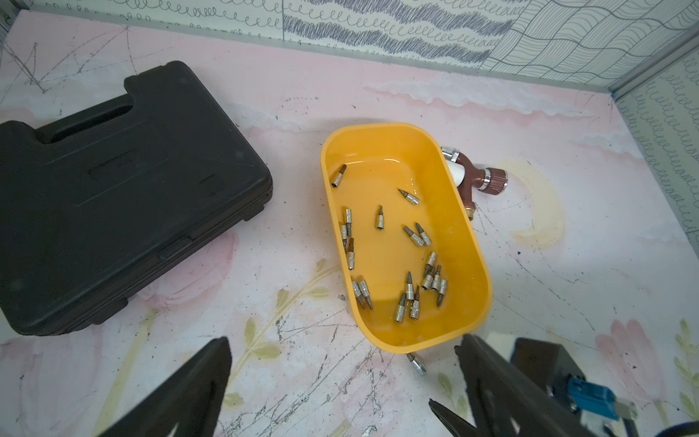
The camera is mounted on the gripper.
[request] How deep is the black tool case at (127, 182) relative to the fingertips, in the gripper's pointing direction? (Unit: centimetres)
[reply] 15.7 centimetres
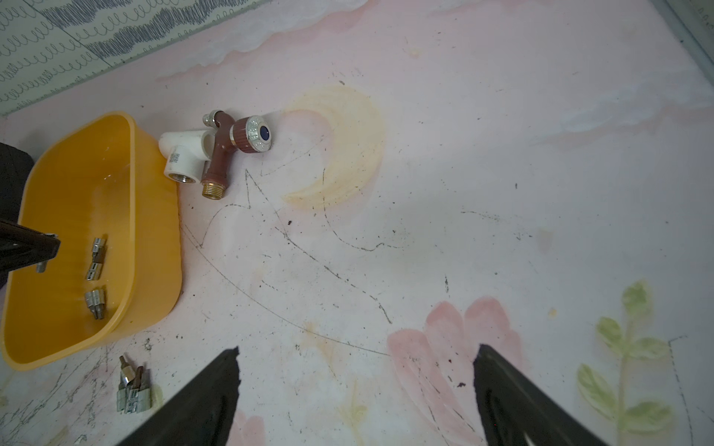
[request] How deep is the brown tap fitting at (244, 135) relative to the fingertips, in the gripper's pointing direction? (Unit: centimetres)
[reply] 22.1 centimetres
